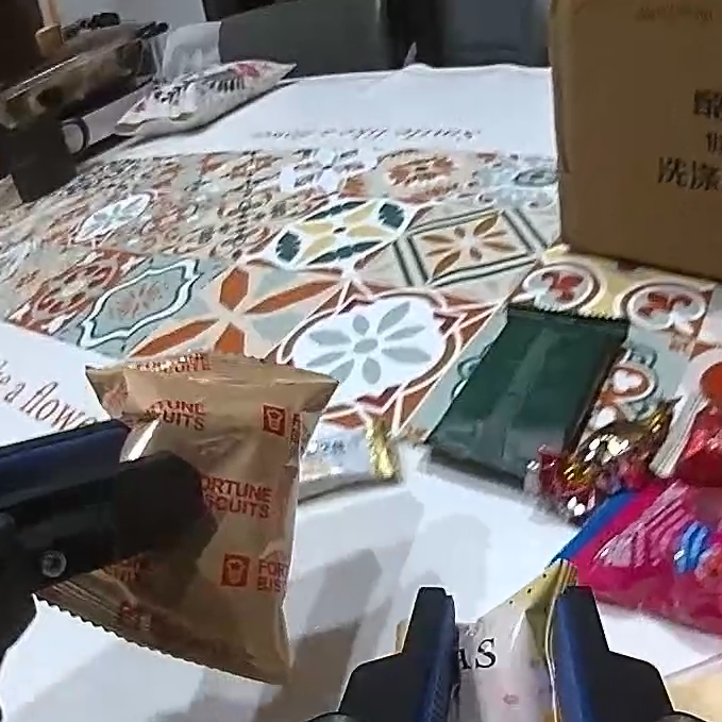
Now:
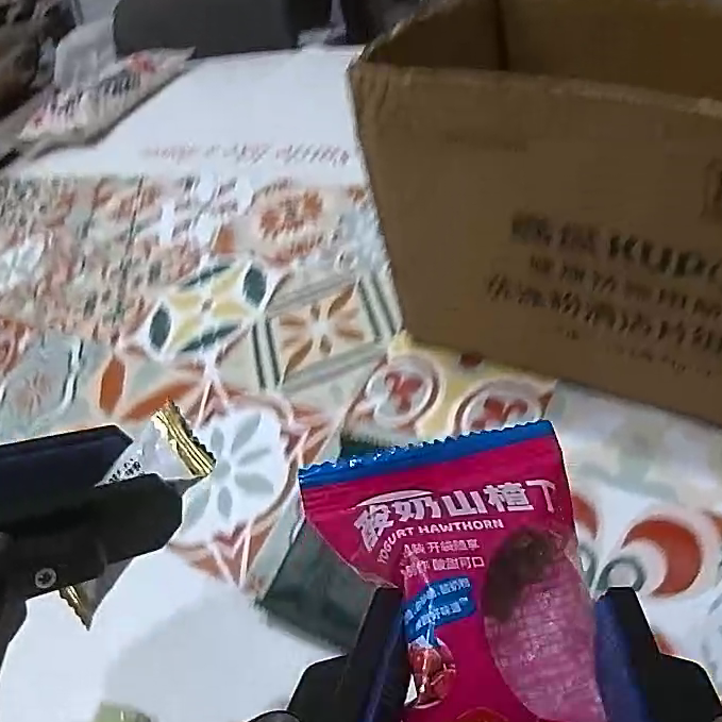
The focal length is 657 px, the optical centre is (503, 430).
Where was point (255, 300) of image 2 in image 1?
[394, 224]
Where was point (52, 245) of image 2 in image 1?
[158, 198]
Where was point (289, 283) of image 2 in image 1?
[429, 213]
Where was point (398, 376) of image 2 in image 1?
[556, 275]
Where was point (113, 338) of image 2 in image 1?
[234, 255]
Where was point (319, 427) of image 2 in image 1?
[477, 311]
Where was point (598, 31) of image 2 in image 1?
out of view
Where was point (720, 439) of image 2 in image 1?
out of view
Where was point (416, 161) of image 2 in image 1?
[607, 41]
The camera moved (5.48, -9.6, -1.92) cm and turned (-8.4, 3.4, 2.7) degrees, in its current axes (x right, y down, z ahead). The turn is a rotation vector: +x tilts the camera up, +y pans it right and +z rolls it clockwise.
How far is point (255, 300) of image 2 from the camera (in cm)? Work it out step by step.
Match in image 1: (394, 224)
Lens distortion: too large to triangulate
Depth ≈ 37.2 cm
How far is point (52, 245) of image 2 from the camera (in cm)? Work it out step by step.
Match in image 1: (158, 198)
Lens distortion: too large to triangulate
Depth ≈ 46.4 cm
